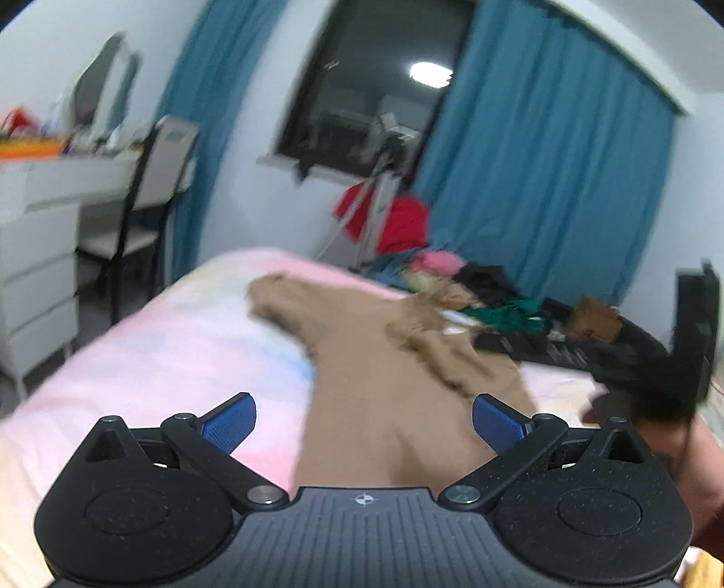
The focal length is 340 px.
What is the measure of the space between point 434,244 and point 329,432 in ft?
4.840

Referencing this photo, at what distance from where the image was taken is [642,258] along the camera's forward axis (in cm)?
168.6

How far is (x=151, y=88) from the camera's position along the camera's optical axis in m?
1.263

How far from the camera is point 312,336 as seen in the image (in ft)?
1.531

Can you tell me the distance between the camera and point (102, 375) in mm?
264

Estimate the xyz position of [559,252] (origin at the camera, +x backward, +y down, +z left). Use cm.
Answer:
(-170.6, -36.6, -114.0)

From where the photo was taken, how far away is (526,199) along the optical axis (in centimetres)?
163.3

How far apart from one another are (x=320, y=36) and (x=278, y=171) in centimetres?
87.9

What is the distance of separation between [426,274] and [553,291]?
0.915m

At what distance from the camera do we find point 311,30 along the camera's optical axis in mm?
1384

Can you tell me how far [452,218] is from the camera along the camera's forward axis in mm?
1674

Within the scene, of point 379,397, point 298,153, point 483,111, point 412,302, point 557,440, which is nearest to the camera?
point 557,440

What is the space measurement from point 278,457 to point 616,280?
2.343 m

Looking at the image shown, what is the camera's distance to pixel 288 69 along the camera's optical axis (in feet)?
4.871

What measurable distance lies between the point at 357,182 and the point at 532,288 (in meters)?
1.177

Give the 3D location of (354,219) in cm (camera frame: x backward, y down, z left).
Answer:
(-144.3, -42.1, 4.4)

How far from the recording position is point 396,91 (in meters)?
1.607

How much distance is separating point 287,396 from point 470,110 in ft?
5.666

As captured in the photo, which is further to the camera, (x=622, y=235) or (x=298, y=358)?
(x=622, y=235)

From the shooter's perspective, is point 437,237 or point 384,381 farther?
point 437,237

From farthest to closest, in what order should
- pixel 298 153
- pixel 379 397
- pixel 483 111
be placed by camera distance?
pixel 298 153 > pixel 483 111 > pixel 379 397

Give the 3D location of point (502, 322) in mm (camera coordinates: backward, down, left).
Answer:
(-1367, 32, -594)

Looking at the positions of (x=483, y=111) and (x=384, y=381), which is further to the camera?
(x=483, y=111)
